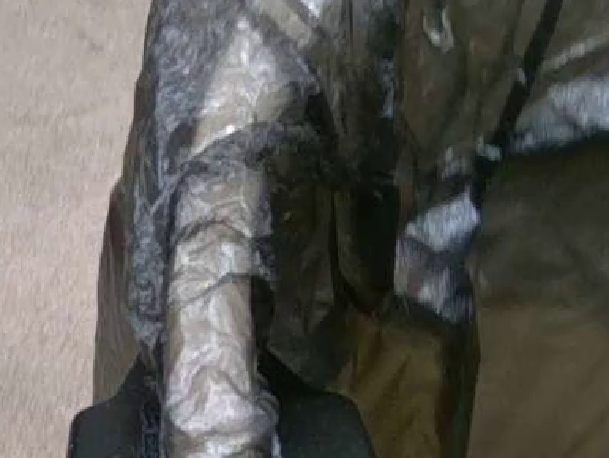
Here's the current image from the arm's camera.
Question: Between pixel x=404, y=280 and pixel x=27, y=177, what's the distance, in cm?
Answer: 31.5 cm

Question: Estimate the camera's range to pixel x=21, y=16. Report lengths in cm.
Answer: 54.0 cm

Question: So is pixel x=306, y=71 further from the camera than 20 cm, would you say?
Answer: no

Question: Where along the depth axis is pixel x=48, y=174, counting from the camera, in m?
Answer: 0.457 m

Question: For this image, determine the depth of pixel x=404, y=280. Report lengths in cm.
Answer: 19.9 cm

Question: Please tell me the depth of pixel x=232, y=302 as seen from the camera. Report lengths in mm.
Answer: 115 mm

